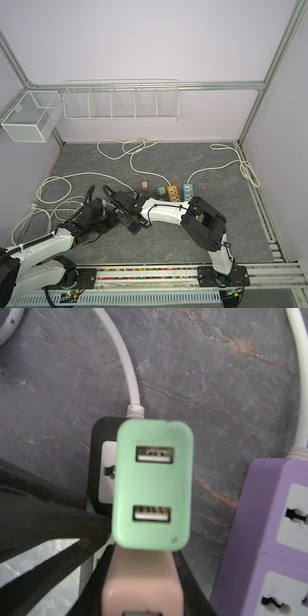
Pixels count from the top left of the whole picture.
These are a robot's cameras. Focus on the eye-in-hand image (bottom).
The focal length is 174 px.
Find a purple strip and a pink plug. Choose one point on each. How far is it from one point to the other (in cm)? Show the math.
Purple strip: at (291, 521), depth ≈ 10.1 cm
Pink plug: at (139, 580), depth ≈ 5.6 cm
Gap in the image plane ≈ 8.9 cm
Depth gap = 10.1 − 5.6 = 4.5 cm
Total distance = √(gap in the image plane² + depth gap²) = √(8.9² + 4.5²) = 10.0 cm
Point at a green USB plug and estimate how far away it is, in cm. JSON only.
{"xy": [152, 484], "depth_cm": 5.6}
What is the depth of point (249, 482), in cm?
12.7
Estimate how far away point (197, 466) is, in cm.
13.3
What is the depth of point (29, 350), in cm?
13.7
